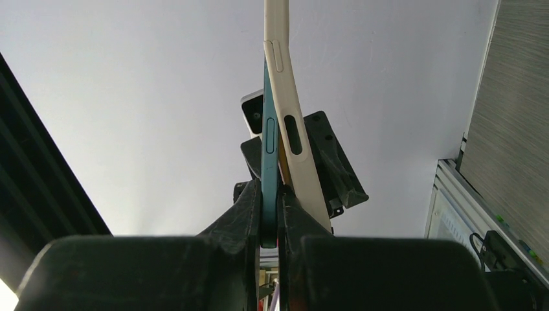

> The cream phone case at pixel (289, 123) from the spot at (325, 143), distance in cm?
12.8
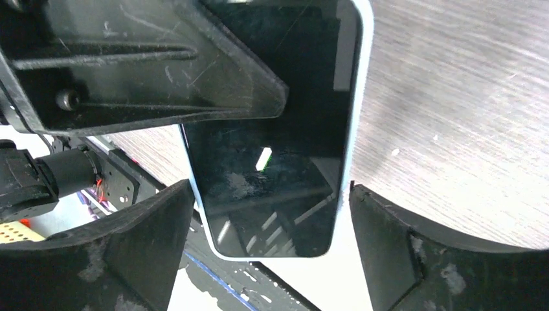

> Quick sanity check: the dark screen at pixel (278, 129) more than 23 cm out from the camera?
No
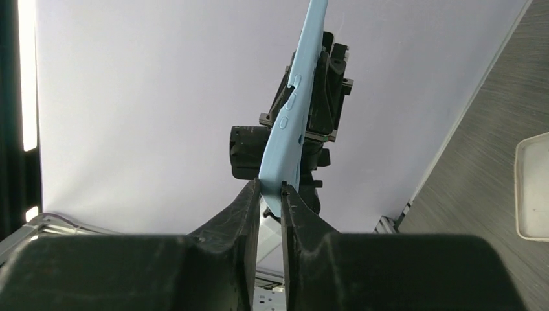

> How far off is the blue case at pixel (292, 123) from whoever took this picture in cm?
15.8
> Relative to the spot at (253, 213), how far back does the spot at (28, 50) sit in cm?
51.9
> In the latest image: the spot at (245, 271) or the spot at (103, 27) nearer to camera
spot at (245, 271)
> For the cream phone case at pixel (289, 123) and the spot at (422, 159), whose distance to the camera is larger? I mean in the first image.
spot at (422, 159)
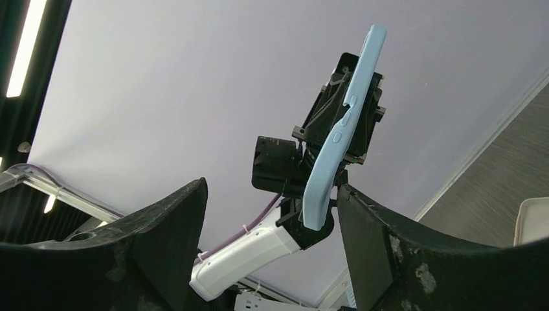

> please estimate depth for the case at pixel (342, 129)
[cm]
17.9
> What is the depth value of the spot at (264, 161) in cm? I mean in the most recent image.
36.5
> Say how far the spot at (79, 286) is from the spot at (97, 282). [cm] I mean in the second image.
0.6
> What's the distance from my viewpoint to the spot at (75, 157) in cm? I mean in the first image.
70.0
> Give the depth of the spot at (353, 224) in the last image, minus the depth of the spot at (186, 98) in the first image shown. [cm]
-49.0
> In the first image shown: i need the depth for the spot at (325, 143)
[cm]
25.0
